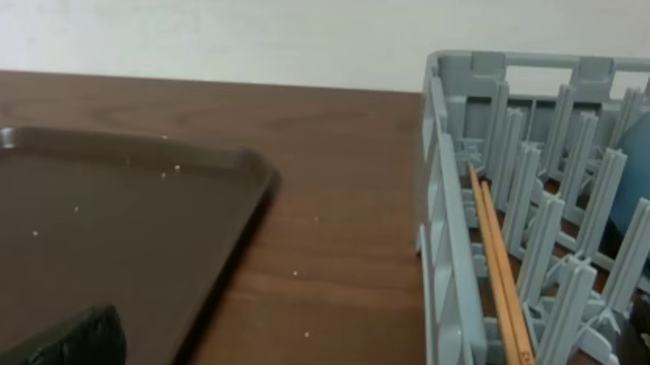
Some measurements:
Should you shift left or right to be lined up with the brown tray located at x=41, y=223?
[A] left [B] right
[A]
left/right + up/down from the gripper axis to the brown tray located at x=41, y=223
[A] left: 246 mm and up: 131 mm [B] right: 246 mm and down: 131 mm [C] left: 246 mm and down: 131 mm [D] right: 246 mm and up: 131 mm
[C]
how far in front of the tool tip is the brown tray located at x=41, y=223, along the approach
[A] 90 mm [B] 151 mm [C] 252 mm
[C]
